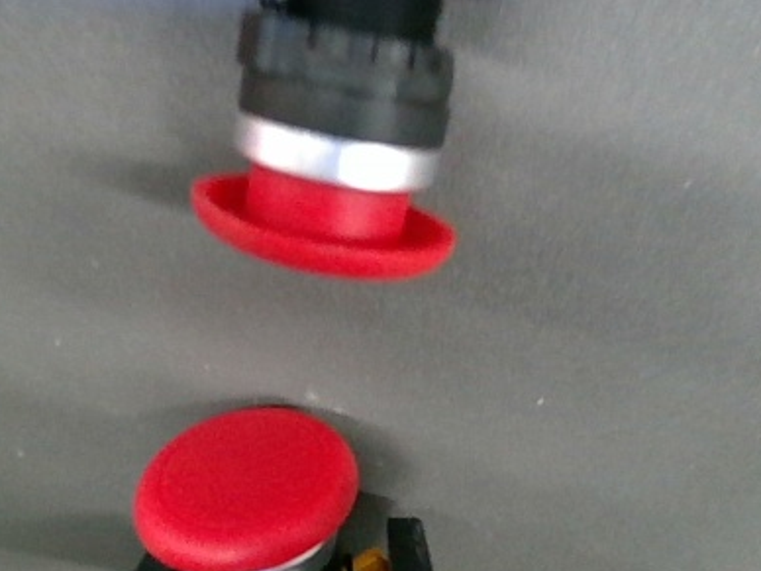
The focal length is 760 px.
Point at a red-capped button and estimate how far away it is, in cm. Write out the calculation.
Position in the image: (248, 497)
Endpoints: (136, 525), (356, 459)
Size in the image = sqrt((356 - 136)**2 + (525 - 459)**2) = 230 px
Real size ~ 3.9 cm
Depth = focal length * real size / size in the image = 760 * 3.9 / 230 = 12.9 cm
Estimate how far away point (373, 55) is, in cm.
9.4
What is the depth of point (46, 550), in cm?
16.3
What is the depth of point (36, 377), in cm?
14.5
